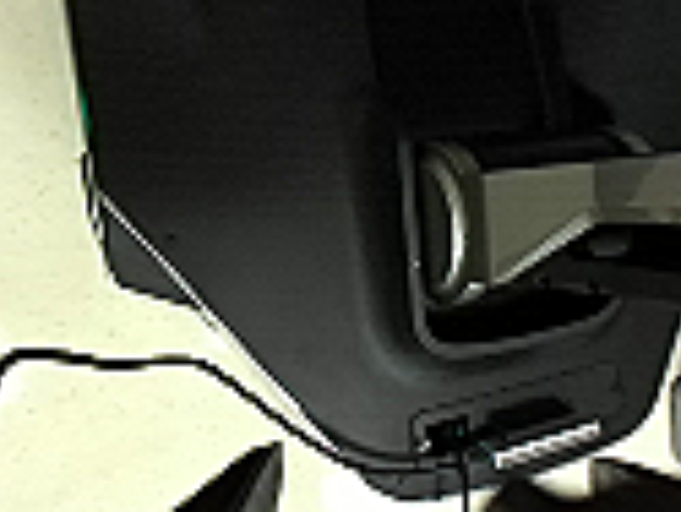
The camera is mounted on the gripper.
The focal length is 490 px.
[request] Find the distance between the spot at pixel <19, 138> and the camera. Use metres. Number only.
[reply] 0.626
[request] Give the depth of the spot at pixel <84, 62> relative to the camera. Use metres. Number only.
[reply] 0.369
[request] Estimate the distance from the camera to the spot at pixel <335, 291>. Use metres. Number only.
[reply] 0.395
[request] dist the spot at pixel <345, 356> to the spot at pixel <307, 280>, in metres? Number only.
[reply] 0.069
